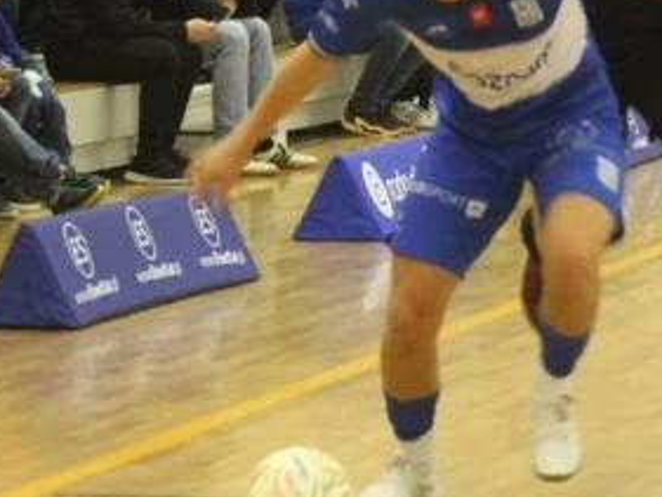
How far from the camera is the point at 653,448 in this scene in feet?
29.6

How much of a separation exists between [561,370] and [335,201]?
19.2 feet

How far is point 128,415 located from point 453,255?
2.34 metres

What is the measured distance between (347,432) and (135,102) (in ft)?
23.2

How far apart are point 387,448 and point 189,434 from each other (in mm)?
686

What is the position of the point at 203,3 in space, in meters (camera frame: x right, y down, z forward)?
(-0.72, -1.39, 16.35)

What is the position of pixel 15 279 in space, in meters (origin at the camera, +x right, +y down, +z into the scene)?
(-1.26, 0.12, 11.53)

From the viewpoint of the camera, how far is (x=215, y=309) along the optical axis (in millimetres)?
11940

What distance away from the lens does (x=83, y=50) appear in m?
15.9

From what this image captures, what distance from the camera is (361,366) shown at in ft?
34.8

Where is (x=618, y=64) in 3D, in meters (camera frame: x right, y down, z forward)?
(0.82, -0.52, 8.26)

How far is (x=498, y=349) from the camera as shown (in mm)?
10936

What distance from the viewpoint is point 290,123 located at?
59.7 feet

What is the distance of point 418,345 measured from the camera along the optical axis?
306 inches

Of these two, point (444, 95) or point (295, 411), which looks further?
point (295, 411)

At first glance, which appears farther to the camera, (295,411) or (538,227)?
(295,411)

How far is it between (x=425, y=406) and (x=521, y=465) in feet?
3.06

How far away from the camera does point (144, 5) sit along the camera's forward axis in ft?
53.0

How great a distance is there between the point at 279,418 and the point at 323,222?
174 inches

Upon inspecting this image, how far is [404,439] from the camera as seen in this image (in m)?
8.07
